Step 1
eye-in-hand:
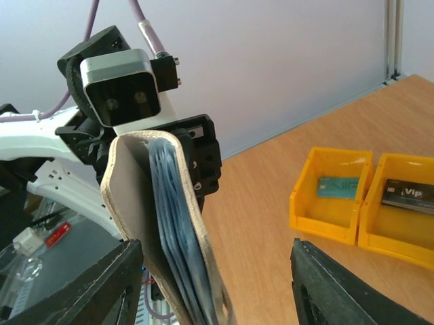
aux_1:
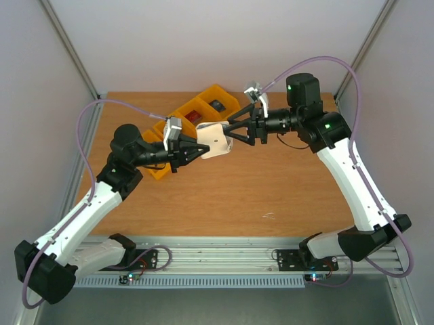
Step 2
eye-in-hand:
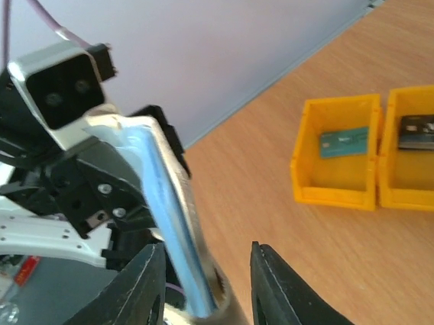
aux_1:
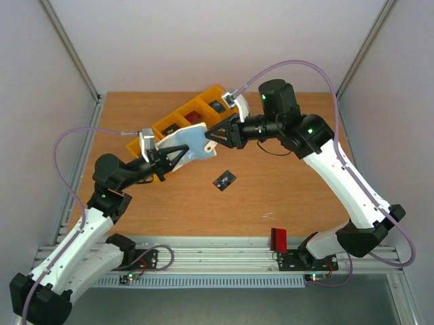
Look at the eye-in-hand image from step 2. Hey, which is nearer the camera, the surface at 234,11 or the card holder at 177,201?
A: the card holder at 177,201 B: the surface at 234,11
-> A
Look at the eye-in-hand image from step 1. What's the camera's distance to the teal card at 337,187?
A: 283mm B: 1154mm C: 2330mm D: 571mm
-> D
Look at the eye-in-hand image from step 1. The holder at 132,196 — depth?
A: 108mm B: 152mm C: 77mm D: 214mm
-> A
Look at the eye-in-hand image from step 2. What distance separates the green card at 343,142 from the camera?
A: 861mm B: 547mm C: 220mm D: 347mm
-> B
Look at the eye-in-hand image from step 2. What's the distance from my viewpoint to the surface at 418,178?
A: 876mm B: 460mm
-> B
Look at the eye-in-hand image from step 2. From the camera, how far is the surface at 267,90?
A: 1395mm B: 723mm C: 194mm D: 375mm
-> B
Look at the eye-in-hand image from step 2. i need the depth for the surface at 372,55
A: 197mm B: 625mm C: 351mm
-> B
